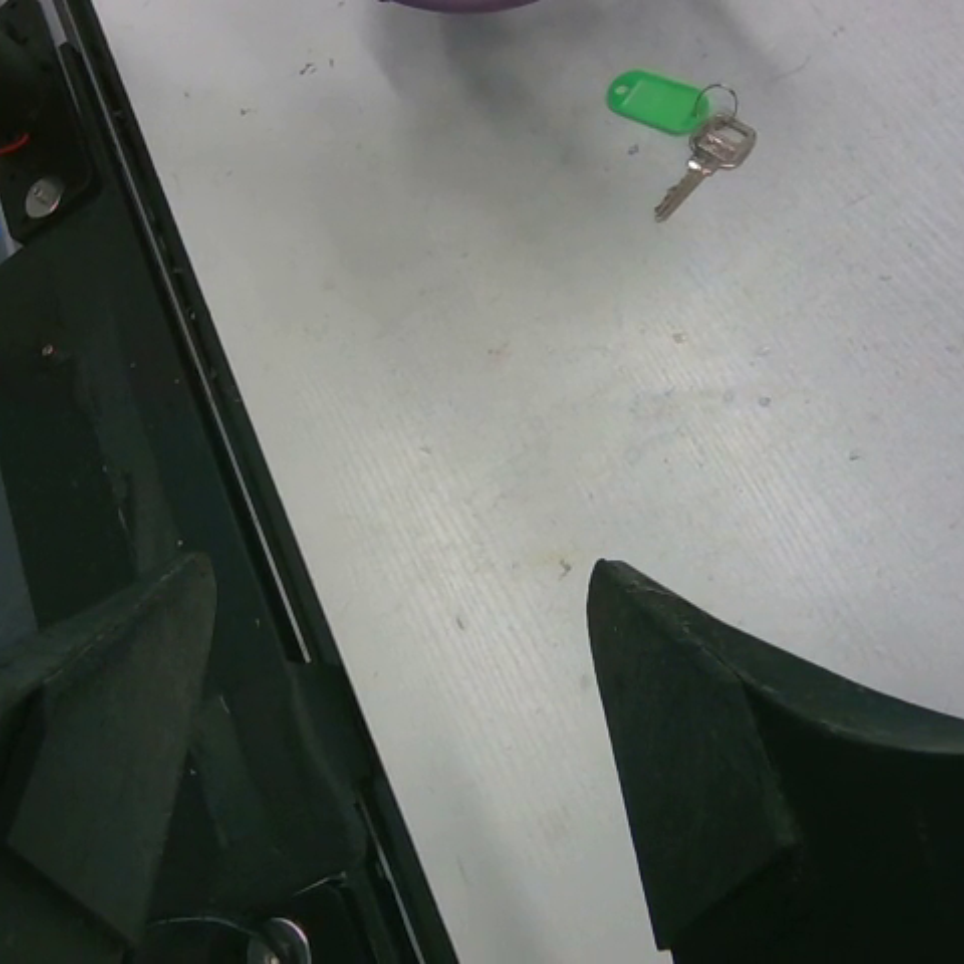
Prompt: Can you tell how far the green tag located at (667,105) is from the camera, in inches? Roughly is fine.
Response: Around 14in.

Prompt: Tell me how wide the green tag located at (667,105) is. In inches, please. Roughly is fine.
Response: Something like 1in.

